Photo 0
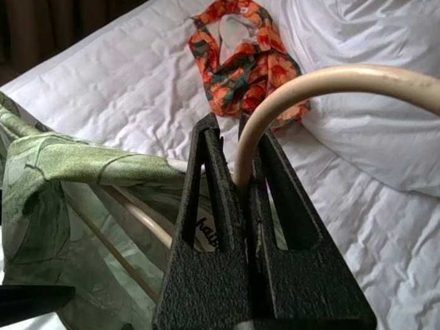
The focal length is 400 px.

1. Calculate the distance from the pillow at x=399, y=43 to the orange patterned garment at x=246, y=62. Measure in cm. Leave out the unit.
33
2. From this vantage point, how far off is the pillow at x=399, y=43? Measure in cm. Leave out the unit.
85
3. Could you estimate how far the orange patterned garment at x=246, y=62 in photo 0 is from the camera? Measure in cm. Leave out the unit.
96
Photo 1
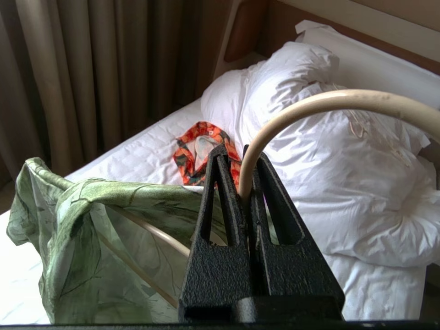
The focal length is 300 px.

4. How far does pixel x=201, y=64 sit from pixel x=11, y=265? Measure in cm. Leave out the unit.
172
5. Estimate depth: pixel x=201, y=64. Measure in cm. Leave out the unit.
212
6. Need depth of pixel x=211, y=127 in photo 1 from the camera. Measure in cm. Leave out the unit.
121
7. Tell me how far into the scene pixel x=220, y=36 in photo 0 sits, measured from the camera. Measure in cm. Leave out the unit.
108
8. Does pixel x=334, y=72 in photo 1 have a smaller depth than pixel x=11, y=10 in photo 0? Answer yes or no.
yes
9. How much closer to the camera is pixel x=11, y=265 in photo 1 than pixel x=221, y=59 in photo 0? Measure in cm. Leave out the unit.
27
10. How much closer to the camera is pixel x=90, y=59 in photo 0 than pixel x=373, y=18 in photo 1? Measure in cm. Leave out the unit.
42
